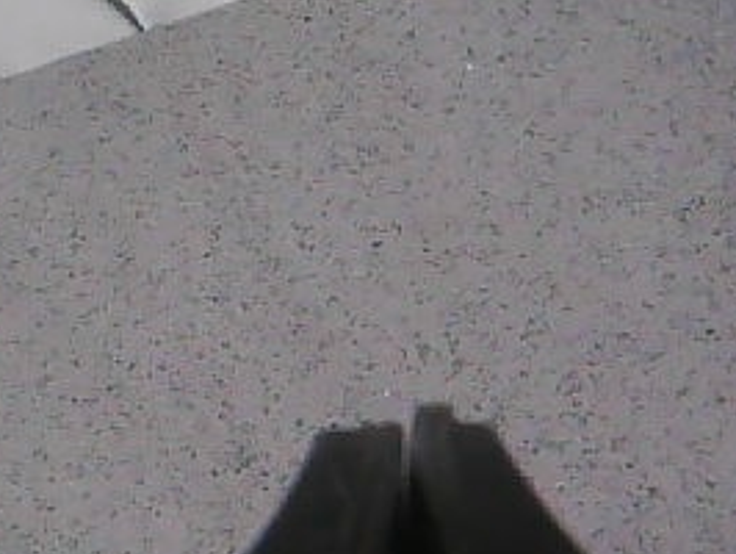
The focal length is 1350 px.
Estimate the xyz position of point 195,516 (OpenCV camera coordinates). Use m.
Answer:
(-0.065, 0.089, 0.517)

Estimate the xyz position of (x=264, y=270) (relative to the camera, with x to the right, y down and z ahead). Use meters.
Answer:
(-0.043, -0.003, 0.563)

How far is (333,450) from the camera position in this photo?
4.52 inches

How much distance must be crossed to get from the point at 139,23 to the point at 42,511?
0.241m

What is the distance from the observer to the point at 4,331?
594 millimetres

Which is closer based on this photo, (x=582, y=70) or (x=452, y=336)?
(x=452, y=336)

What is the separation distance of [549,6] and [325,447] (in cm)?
48.9

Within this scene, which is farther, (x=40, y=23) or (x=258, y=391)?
(x=40, y=23)

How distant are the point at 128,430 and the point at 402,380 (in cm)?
11.5

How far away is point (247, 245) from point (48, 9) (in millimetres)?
162

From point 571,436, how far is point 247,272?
6.26 inches

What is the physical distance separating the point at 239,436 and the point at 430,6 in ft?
0.696

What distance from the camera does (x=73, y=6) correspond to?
0.637m

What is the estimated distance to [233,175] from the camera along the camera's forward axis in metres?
0.594

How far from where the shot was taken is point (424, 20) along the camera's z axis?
1.970 feet

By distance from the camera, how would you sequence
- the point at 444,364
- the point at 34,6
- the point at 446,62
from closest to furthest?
the point at 444,364 < the point at 446,62 < the point at 34,6

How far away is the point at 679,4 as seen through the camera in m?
0.557

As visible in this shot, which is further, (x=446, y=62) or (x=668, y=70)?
(x=446, y=62)

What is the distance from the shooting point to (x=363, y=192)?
1.853 ft

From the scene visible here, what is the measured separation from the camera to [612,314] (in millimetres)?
499

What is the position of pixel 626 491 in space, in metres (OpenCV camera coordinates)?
(0.088, 0.073, 0.464)

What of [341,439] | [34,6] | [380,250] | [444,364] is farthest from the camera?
[34,6]

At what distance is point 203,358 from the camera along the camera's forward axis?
55.1 centimetres
